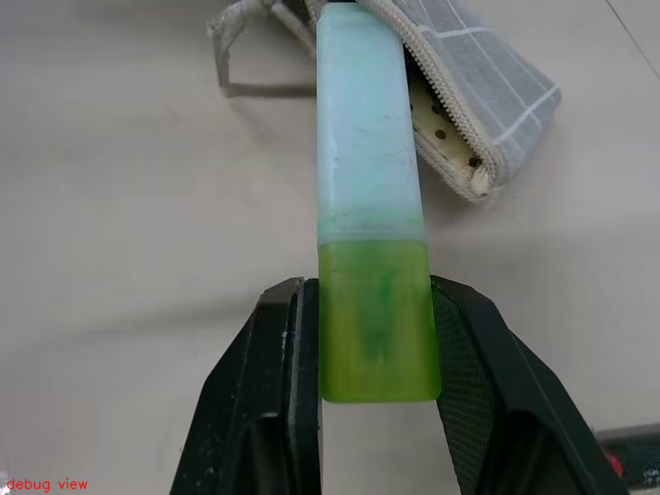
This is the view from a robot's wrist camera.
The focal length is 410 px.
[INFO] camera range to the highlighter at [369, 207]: 9.1 cm.
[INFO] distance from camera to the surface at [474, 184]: 13.5 cm.
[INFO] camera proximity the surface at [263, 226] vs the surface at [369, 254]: The surface at [369, 254].
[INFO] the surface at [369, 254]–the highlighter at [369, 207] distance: 1.1 cm.
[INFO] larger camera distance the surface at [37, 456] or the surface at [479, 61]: The surface at [479, 61].
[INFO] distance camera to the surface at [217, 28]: 14.8 cm.
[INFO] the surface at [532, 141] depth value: 15.2 cm.
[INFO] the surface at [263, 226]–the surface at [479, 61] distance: 10.2 cm.
